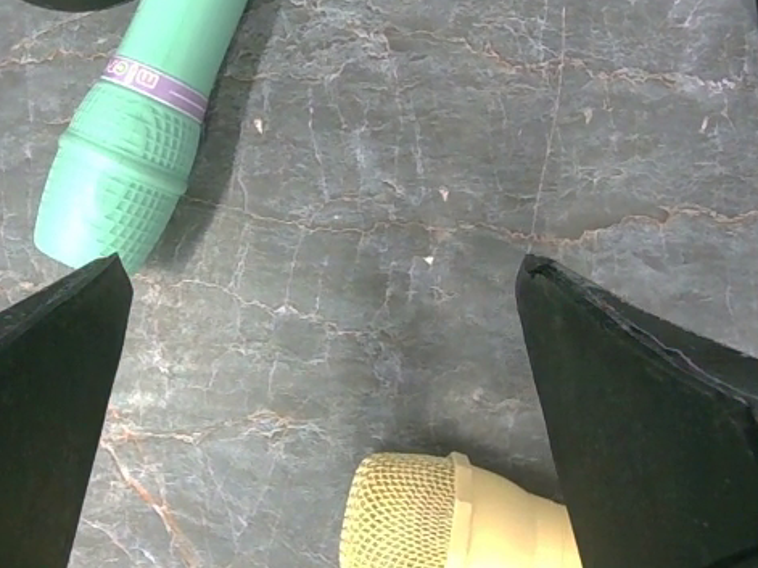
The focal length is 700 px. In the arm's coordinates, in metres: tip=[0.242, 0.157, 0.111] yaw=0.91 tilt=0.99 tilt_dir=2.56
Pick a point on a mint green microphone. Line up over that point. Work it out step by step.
Mint green microphone: pixel (129, 142)
Spot straight below the gripper: (359, 268)
Offset right in the image ≈ -0.070 m
Offset up in the image ≈ 0.041 m
Image right, in the arm's axes = (cos(yaw), sin(yaw)) = (cos(0.91), sin(0.91)) = (0.614, 0.790)
Image up, in the arm's axes = (-sin(yaw), cos(yaw)) = (-0.790, 0.614)
Move = offset right * image right + offset up * image up = -0.070 * (0.614, 0.790) + 0.041 * (-0.790, 0.614) = (-0.075, -0.030) m
Goal = tip + move = (0.242, 0.157) + (-0.075, -0.030) = (0.167, 0.127) m
Distance to move = sqrt((-0.075)^2 + (-0.030)^2) = 0.081 m
Lined up to begin with (within 0.02 m)? 0.081 >= 0.02, so no
